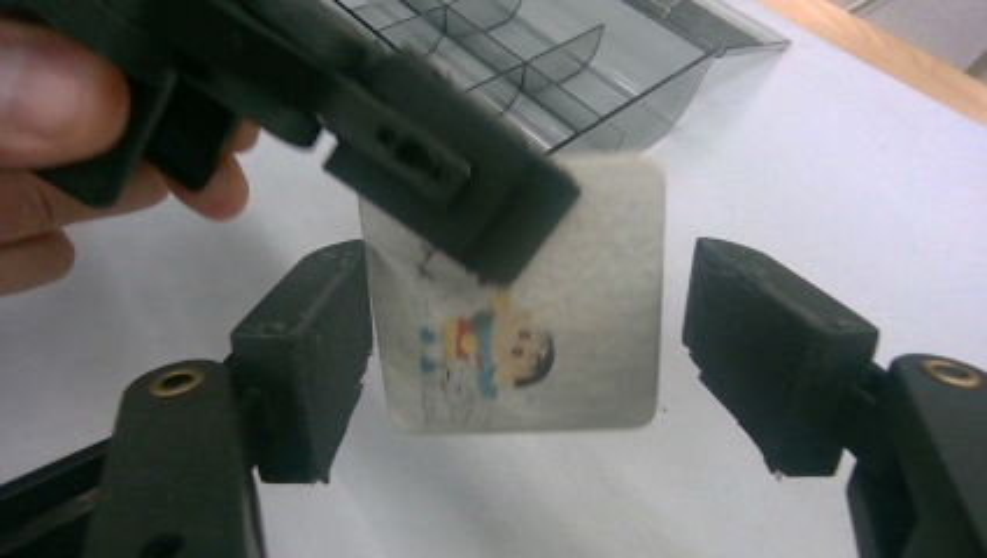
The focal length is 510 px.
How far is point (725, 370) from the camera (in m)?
0.09
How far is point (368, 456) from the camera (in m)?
0.16
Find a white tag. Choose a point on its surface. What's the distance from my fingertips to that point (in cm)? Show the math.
Where the fingertips would meet: at (532, 308), depth ~ 11.2 cm
White tag: at (529, 354), depth ~ 10.5 cm
Forward = object depth - fingertip depth = 10.5 - 11.2 = -0.7 cm
Right of the fingertips ~ -0.1 cm
Down from the fingertips ~ 0.9 cm
Distance = sqrt(forward**2 + right**2 + down**2) = sqrt((-0.7)**2 + (-0.1)**2 + 0.9**2) = 1.1 cm
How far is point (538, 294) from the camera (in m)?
0.10
